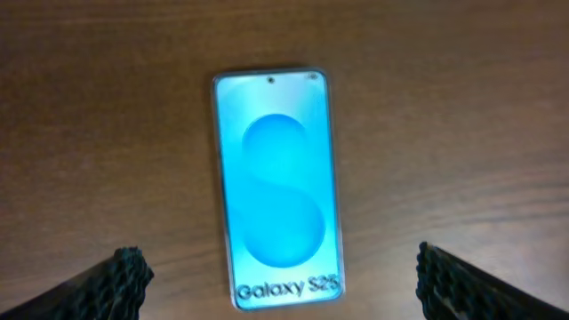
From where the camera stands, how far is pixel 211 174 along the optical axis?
0.182 m

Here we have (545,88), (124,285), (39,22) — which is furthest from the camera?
(545,88)

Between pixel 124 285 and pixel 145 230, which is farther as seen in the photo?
pixel 145 230

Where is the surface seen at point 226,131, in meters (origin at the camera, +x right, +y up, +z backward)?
(-0.036, 0.018, -0.175)

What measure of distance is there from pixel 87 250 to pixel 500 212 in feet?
0.907

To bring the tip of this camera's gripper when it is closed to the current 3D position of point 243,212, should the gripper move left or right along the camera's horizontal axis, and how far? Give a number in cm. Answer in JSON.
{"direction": "left", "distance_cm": 2.5}

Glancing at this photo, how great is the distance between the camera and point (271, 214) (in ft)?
0.587

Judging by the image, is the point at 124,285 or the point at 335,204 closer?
the point at 124,285

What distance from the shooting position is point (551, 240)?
0.207 m

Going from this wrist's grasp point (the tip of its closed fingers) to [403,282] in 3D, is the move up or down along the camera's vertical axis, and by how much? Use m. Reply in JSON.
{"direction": "down", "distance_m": 0.050}

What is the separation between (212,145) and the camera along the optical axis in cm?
18.2

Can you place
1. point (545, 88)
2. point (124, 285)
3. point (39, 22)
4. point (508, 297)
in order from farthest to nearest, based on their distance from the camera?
point (545, 88) > point (39, 22) > point (124, 285) > point (508, 297)

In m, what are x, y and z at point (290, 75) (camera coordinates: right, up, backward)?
(0.003, 0.052, -0.177)

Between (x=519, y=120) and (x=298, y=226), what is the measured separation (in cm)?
17.3

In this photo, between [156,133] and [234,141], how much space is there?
0.162 feet

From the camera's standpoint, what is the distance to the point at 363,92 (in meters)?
0.190

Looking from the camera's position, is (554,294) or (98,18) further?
(554,294)

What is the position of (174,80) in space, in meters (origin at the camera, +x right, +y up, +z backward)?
(-0.068, 0.050, -0.178)

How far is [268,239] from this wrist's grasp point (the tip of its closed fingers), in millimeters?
86

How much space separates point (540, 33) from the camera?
0.200 meters

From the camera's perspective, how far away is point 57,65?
0.171 meters

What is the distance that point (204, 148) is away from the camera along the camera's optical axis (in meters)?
0.181

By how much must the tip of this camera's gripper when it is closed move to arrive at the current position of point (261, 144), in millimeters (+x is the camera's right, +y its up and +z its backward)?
(-13, 44, -81)

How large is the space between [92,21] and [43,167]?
93mm

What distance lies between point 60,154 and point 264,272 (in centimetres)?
14.4

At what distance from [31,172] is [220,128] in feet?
0.383

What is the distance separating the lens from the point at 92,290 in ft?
0.233
